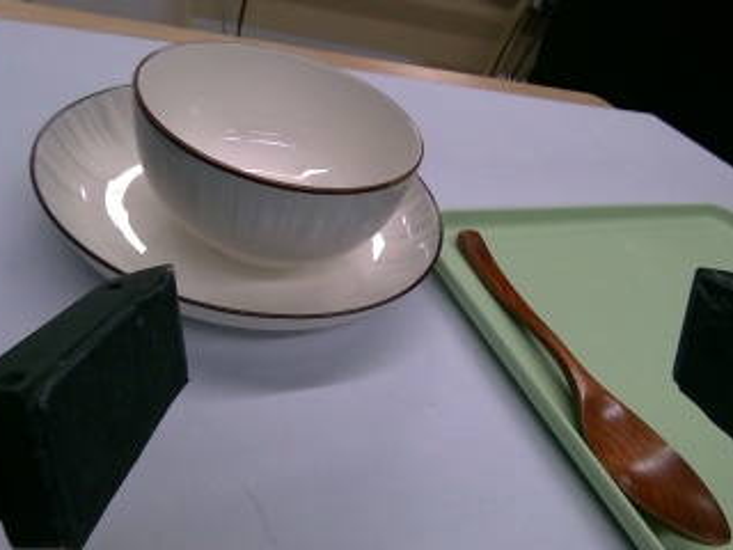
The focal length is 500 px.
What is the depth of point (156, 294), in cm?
7.9
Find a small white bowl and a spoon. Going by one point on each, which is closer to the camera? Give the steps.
Small white bowl: at (282, 147), depth ≈ 24.6 cm
Spoon: at (656, 477), depth ≈ 19.8 cm
Comparison: 19.8 < 24.6
Closer: spoon
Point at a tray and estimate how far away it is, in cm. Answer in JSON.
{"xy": [598, 264], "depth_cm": 33.3}
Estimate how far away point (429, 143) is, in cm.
39.9
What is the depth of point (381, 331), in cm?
23.0
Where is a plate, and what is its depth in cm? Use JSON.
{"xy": [97, 198], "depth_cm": 21.7}
